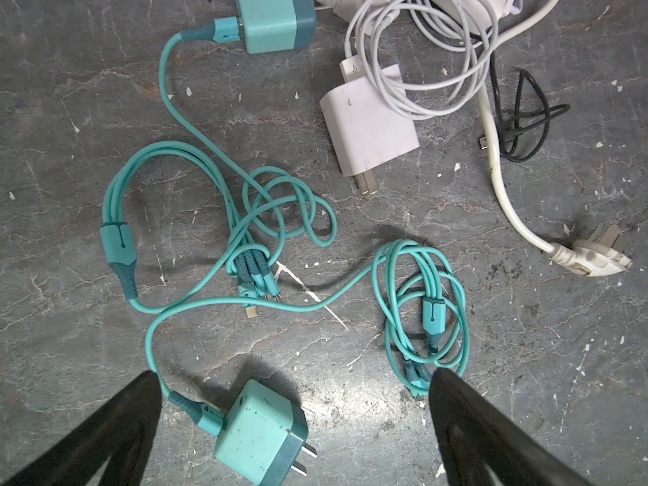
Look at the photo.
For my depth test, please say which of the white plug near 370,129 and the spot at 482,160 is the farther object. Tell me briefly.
I think the spot at 482,160.
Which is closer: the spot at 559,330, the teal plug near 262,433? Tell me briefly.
The teal plug near 262,433 is closer to the camera.
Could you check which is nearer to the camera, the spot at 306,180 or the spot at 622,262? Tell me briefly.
It's the spot at 306,180.
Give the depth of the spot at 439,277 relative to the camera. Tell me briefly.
Depth: 21.3 cm.
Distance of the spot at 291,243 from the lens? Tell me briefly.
Looks like 19.5 cm.
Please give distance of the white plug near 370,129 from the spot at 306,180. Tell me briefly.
About 5.3 cm.
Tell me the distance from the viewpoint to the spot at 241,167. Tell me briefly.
18.4 cm.
